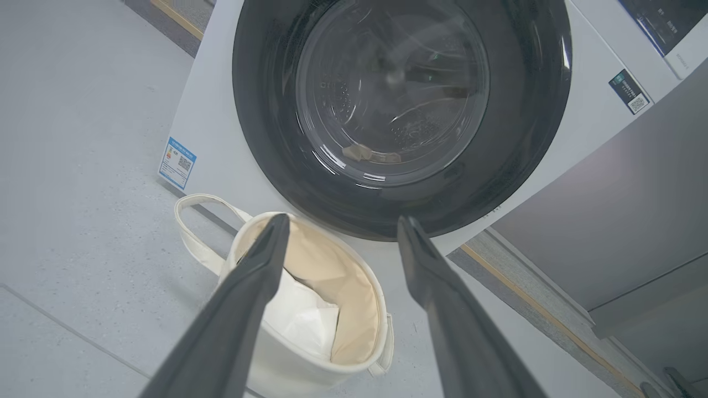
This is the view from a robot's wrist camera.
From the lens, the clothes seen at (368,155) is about 52.0 cm away.
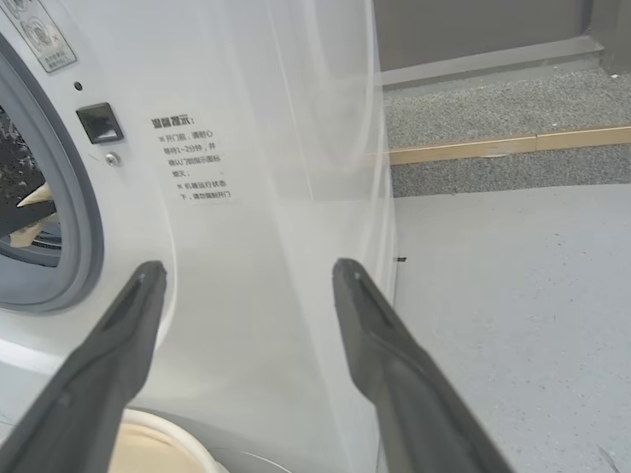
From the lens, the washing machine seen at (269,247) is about 22.9 cm away.
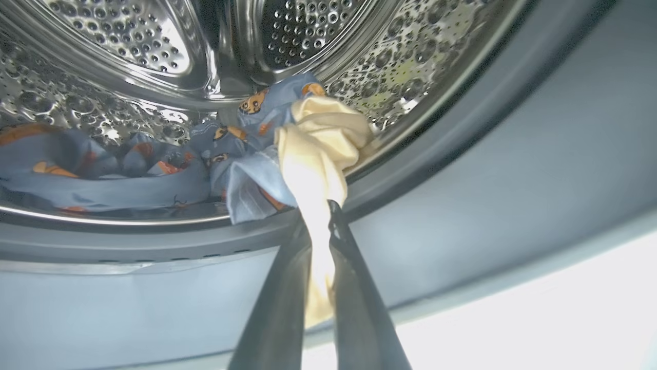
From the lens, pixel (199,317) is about 14.6 cm away.
